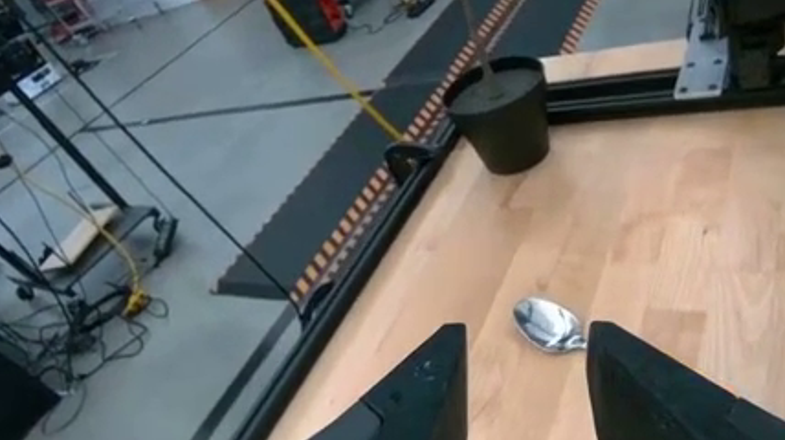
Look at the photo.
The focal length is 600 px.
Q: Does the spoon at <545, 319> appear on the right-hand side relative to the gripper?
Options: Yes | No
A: Yes
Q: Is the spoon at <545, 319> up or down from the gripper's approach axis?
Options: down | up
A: down
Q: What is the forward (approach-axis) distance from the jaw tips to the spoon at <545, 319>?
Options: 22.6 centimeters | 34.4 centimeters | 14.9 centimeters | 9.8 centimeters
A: 34.4 centimeters
